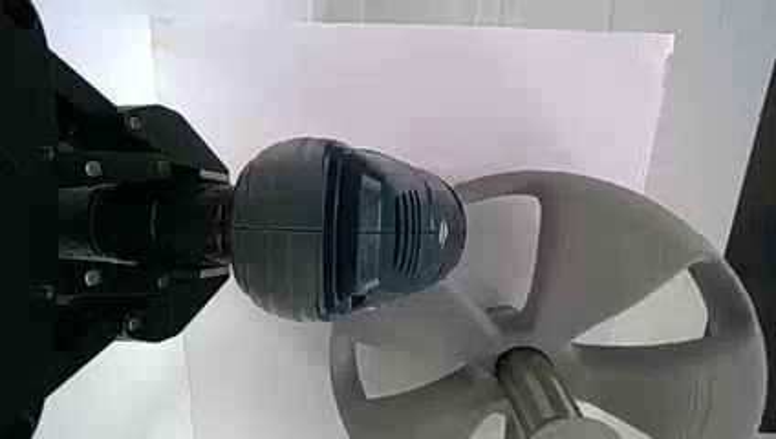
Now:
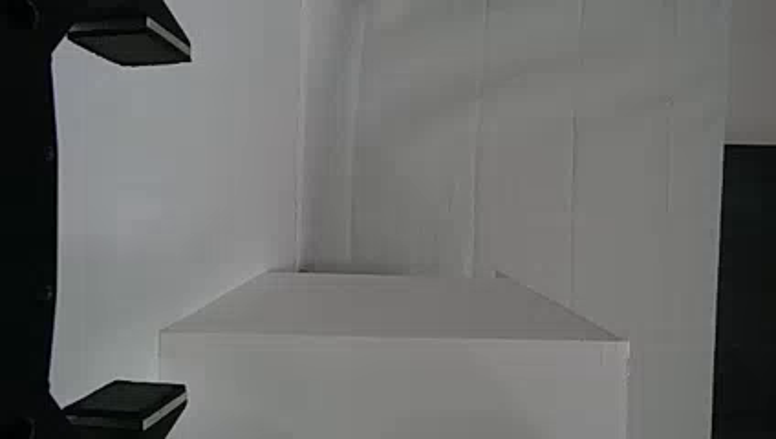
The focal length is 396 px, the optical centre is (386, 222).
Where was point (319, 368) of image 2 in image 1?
[324, 60]
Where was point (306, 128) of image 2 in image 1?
out of view
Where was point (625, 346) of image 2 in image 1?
[668, 40]
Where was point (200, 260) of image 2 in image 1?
out of view
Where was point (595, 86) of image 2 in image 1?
out of view
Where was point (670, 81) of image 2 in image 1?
out of view
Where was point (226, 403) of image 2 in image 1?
[227, 99]
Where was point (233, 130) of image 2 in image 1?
out of view
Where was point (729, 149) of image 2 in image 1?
out of view
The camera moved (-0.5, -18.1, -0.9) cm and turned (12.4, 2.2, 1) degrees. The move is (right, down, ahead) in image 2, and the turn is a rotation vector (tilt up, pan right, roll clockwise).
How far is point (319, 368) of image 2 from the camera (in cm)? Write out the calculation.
Match in image 1: (324, 60)
Lens distortion: small
With the camera's turn undone = (324, 60) rotated by (-12.4, -2.2, -1) degrees = (311, 154)
Disparity in y = 154 - 368 = -214 px
Pixels from centre = 154 - 222 = -68 px
Depth = (focal length * move down - pixels from centre * move ahead) / disparity = (396 * (-18.1) - (-68) * (-0.9)) / (-214) = (-7167.6 - 61.2) / (-214) = -7228.8 / (-214) = 33.8 cm
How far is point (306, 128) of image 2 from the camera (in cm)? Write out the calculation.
Match in image 1: out of view, so can't triangulate
Depth ≈ 91.1 cm
